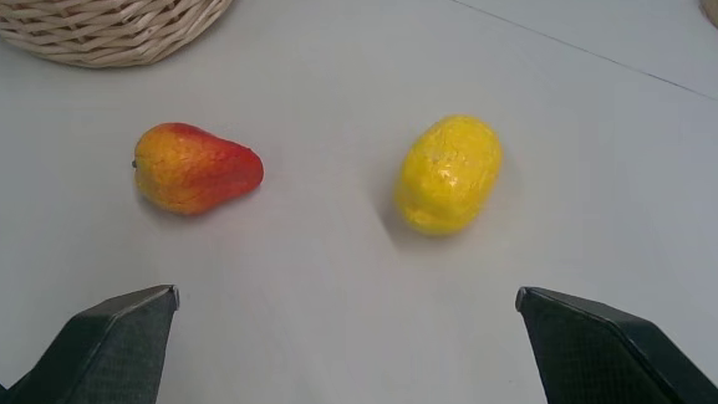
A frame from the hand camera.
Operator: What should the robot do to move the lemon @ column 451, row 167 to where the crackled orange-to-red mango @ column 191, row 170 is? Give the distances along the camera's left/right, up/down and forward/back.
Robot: 5.5 inches to the left, then 0.0 inches down, then 0.2 inches forward
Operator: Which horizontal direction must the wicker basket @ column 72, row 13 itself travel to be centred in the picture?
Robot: Right
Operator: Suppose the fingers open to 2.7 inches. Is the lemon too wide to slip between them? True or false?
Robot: False
